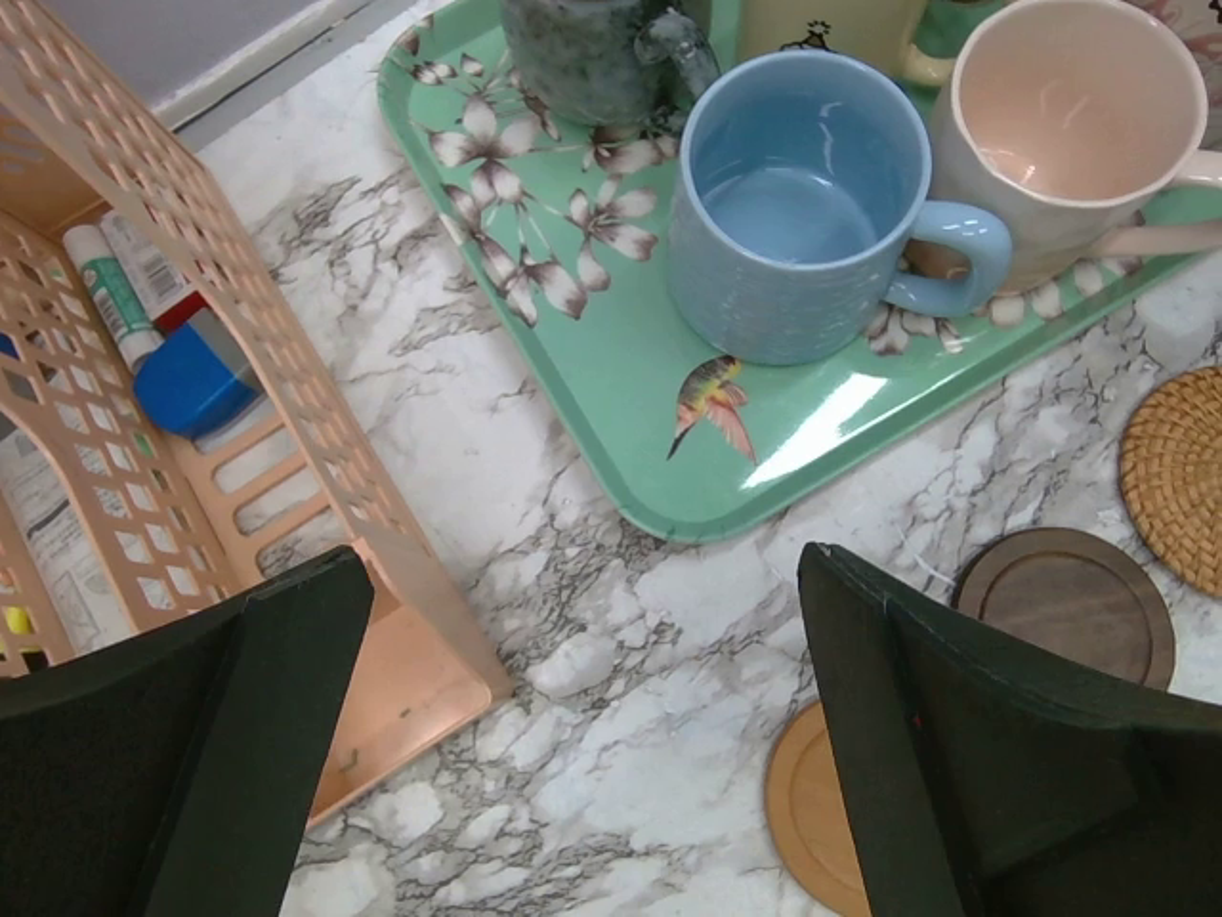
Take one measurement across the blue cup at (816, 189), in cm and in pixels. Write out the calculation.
Physical size ≈ 11.5 cm
Endpoints: (776, 54), (860, 332)
Apparent size = √((860 − 776)² + (332 − 54)²) = 290 px
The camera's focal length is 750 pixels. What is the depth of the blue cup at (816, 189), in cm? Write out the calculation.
Distance = focal length × physical size / apparent size = 750 × 11.5 / 290 = 29.7 cm
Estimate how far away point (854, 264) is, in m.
0.263
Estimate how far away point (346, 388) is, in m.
0.361
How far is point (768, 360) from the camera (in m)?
0.334
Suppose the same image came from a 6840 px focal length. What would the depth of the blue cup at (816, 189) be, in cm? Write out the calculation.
Distance = focal length × physical size / apparent size = 6840 × 11.5 / 290 = 271.2 cm
